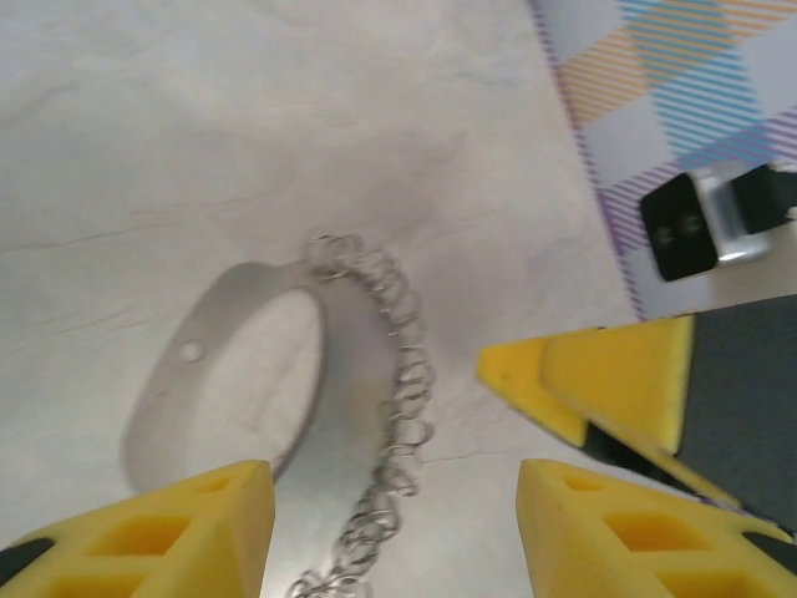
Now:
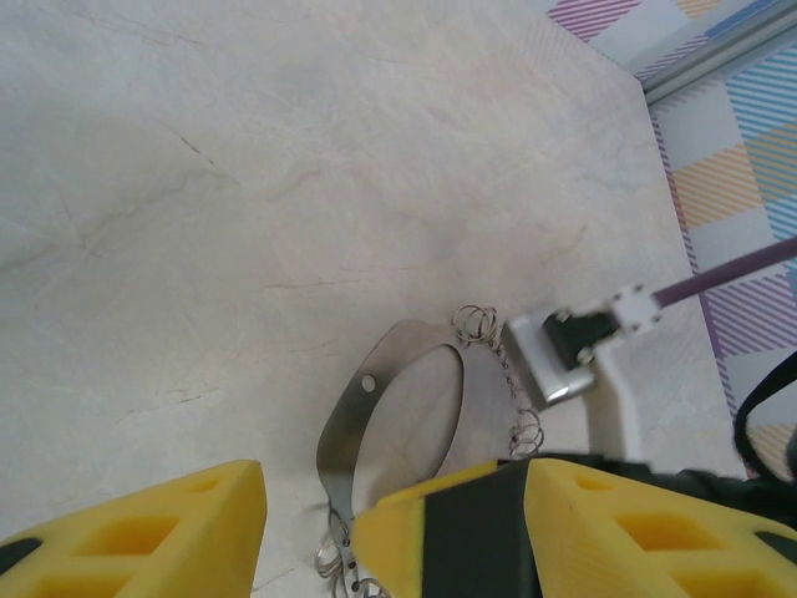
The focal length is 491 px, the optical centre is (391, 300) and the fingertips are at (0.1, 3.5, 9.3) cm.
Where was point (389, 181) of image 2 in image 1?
[192, 91]
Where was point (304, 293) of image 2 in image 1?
[75, 251]
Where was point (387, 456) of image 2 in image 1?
[232, 437]
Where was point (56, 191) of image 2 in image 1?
out of view
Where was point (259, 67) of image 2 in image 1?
out of view
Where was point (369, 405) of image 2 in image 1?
[193, 379]
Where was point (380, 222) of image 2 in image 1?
[184, 146]
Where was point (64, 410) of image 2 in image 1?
out of view
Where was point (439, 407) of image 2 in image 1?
[298, 364]
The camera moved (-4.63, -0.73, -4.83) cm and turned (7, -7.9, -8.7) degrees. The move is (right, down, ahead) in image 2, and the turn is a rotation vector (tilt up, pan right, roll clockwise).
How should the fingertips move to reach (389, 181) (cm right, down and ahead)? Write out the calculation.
Match in image 1: (192, 91)
Lens distortion: small
With the camera's turn undone = (192, 91) rotated by (-7, 7.9, 8.7) degrees = (300, 145)
Disparity in x = 300 - 389 = -89 px
Pixels from centre = 300 - 391 = -91 px
Depth = (focal length · move right - pixels from centre · move ahead) / disparity = (491 · (-4.63) - (-91) · (-4.83)) / (-89) = (-2273.33 - 439.53) / (-89) = -2712.86 / (-89) = 30.5 cm
Right of the camera = (x - centre x) · depth / focal length = (389 - 391) · 30.5 / 491 = -0.1 cm
Down from the camera = (y - centre y) · depth / focal length = (181 - 300) · 30.5 / 491 = -7.4 cm
From the fingertips = (right, down, depth) - fingertips = (-0.1, -7.4, 30.5) - (0.1, 3.5, 9.3) = (-0.2, -10.9, 21.2) cm
If I closed now, would that point be between the fingertips? no
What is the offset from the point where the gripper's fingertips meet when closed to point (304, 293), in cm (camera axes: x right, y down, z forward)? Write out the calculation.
Match in image 1: (75, 251)
Lens distortion: small
With the camera's turn undone = (75, 251) rotated by (-7, 7.9, 8.7) degrees = (171, 274)
Disparity in x = 171 - 304 = -133 px
Pixels from centre = 171 - 391 = -220 px
Depth = (focal length · move right - pixels from centre · move ahead) / disparity = (491 · (-4.63) - (-220) · (-4.83)) / (-133) = (-2273.33 - 1062.6) / (-133) = -3335.93 / (-133) = 25.1 cm
Right of the camera = (x - centre x) · depth / focal length = (304 - 391) · 25.1 / 491 = -4.4 cm
Down from the camera = (y - centre y) · depth / focal length = (293 - 300) · 25.1 / 491 = -0.4 cm
From the fingertips = (right, down, depth) - fingertips = (-4.4, -0.4, 25.1) - (0.1, 3.5, 9.3) = (-4.5, -3.9, 15.8) cm
If I closed now, would that point be between the fingertips? no
